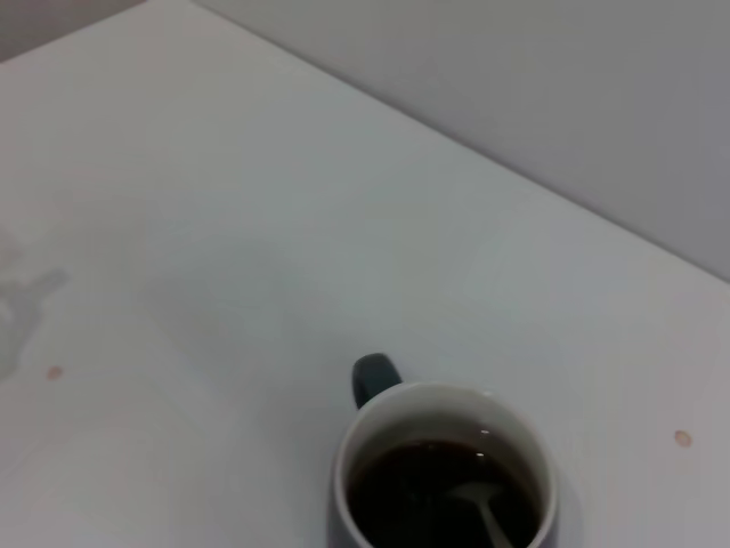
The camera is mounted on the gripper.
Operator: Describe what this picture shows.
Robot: A white mug with a dark handle, holding a dark liquid and a spoon, sits on a plain white surface with a few small marks on it.
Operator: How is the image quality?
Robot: Dim and slightly blurry.
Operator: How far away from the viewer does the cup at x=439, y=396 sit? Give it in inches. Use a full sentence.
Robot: The estimated depth of the cup at x=439, y=396 from the camera is 11.5 inches.
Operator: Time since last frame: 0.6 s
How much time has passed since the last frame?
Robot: 0.6 seconds.
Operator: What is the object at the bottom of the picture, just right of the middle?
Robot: It is a mug with dark liquid and a spoon in it.
